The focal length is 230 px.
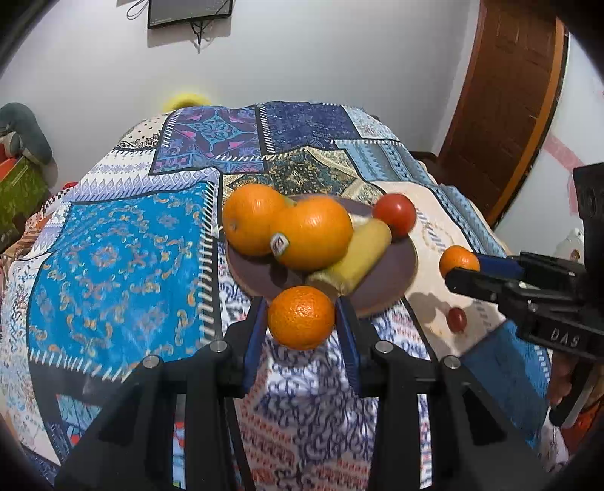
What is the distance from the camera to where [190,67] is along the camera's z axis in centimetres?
78.5

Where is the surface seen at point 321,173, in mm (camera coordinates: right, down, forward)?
(30, -116, 371)

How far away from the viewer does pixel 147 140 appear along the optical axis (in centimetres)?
32.3

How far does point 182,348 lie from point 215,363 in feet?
0.380

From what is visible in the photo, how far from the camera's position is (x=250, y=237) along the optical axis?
7.57 inches

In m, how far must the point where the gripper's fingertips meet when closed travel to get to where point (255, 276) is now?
0.077

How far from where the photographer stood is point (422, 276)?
0.747ft

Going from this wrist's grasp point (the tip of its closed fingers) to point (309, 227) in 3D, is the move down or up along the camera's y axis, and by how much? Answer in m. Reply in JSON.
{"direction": "up", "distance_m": 0.045}

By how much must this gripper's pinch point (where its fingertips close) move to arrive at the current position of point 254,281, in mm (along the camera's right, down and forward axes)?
(-40, -4, 57)

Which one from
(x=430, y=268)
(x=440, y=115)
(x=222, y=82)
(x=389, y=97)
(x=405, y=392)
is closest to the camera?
(x=405, y=392)

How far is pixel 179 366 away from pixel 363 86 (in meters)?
1.608

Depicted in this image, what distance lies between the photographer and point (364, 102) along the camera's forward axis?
4.269 ft

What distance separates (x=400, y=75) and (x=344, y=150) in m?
1.394

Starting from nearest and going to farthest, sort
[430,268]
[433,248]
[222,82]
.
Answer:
1. [430,268]
2. [433,248]
3. [222,82]

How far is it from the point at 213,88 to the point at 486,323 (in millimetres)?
1322

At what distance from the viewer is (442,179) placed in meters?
1.739

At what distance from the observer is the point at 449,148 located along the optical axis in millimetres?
1702

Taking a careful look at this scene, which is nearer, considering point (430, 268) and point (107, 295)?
point (107, 295)

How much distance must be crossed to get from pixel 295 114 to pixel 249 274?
428 mm

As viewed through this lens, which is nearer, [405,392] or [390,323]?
[405,392]

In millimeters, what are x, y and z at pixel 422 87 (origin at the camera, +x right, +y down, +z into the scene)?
(923, -1212, 1316)

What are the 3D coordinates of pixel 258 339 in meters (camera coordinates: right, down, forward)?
(-0.018, 0.038, 0.087)

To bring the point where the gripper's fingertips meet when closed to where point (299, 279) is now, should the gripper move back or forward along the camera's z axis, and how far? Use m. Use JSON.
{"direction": "forward", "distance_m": 0.072}

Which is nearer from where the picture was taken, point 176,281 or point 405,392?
point 405,392

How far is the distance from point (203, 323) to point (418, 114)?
2033mm

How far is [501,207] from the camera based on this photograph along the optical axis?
0.912m

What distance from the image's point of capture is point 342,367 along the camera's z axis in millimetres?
159
